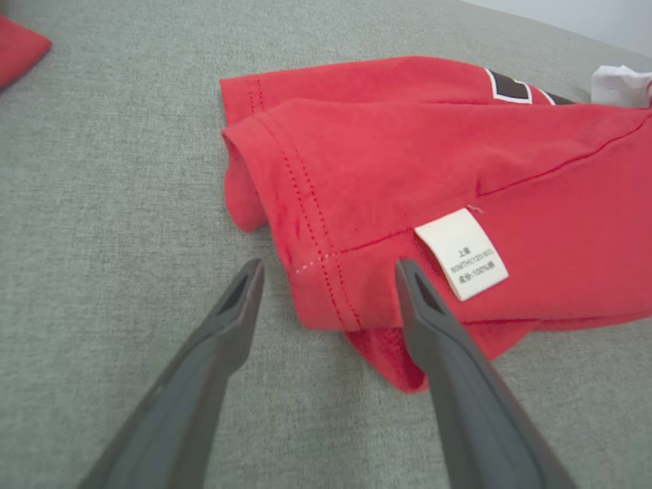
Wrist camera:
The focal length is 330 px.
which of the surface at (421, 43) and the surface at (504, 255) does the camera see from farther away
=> The surface at (421, 43)
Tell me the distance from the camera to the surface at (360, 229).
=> 112 millimetres
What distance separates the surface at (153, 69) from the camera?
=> 151 millimetres
